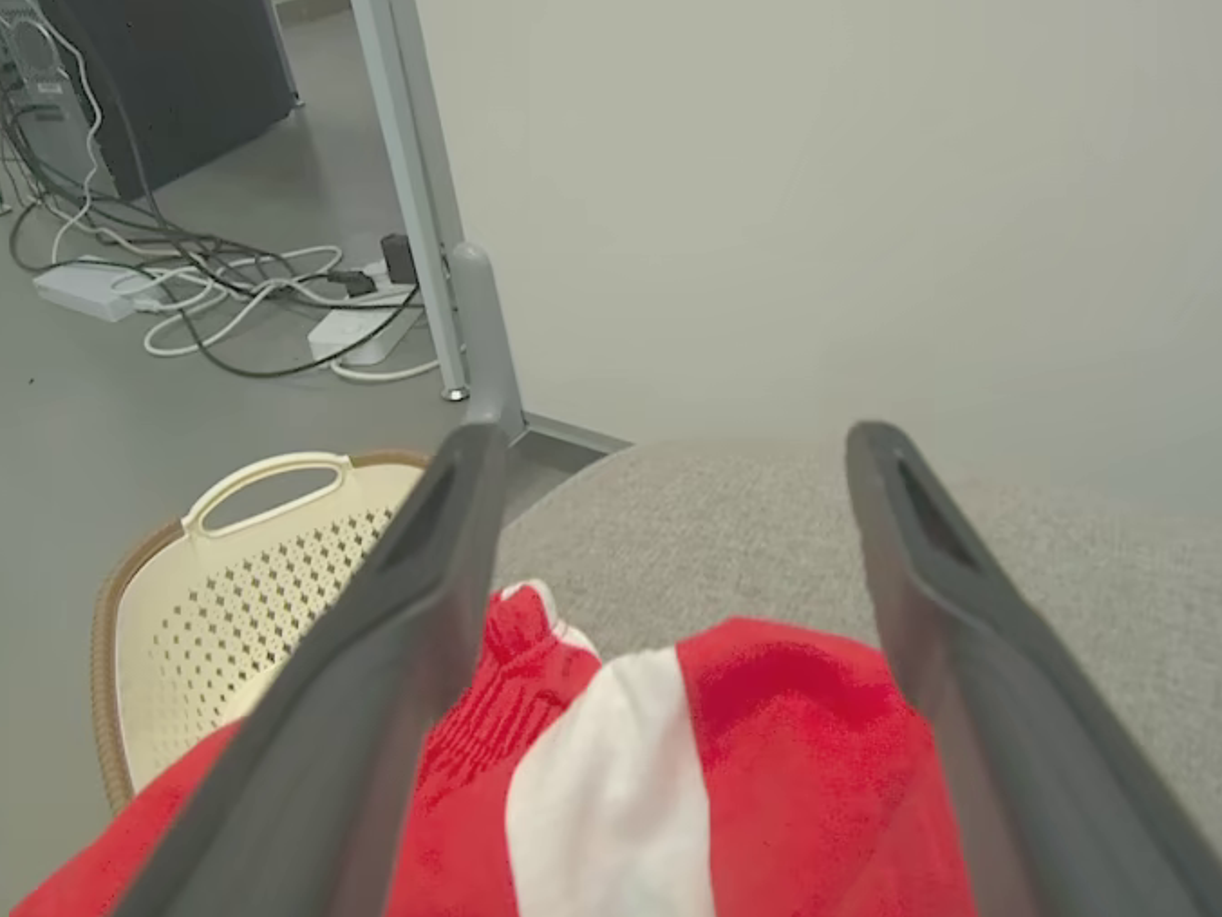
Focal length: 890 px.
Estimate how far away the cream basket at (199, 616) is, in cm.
58.9
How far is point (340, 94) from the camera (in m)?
1.98
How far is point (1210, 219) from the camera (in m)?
0.46
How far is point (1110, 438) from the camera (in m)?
0.55
